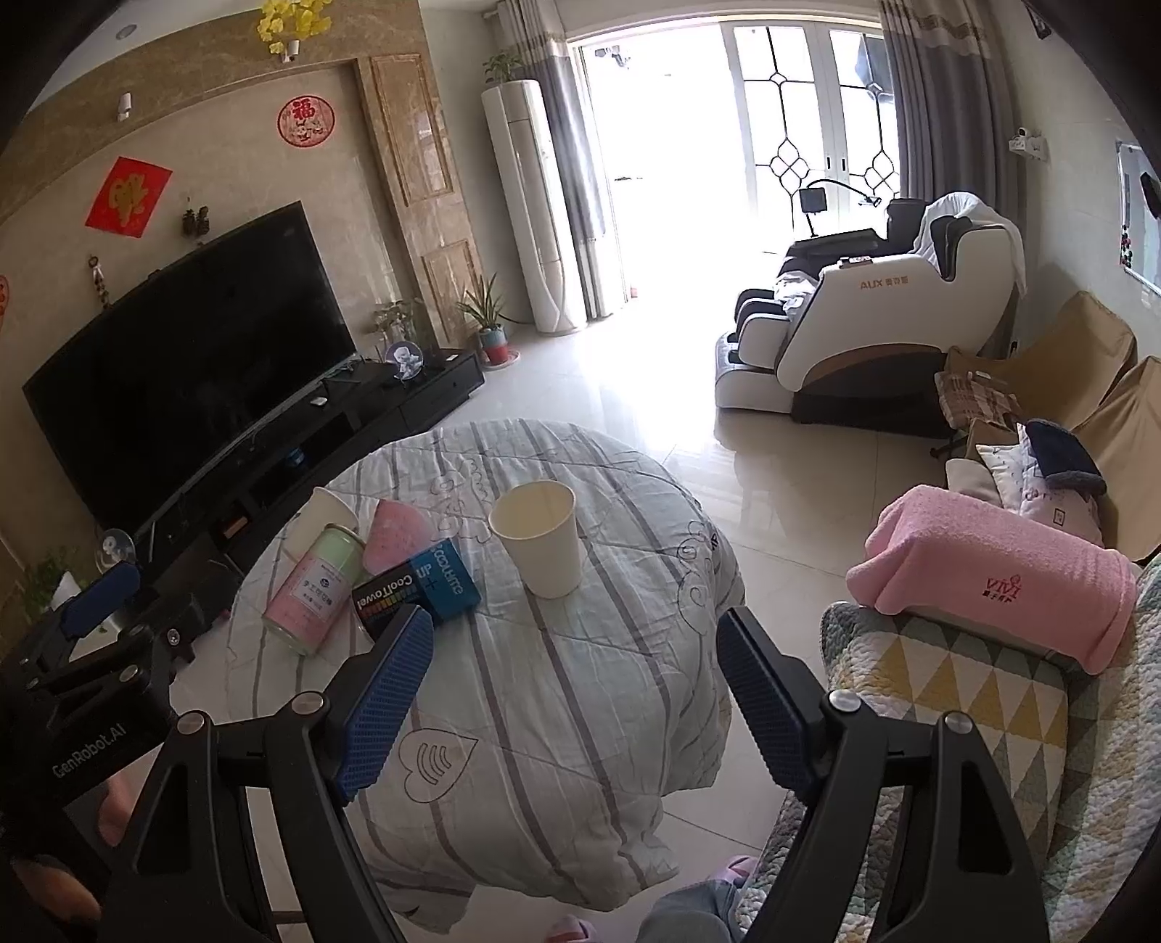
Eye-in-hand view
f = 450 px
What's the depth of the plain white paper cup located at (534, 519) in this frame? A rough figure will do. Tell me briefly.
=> Looks like 39cm.
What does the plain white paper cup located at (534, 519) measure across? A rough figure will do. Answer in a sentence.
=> It's about 6cm across.
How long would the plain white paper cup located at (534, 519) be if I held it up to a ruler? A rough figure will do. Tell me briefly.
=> Approximately 10cm.
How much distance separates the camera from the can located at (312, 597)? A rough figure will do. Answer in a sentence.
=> It's 38cm away.
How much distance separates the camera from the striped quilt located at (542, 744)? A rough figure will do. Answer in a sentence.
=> It's about 29cm away.
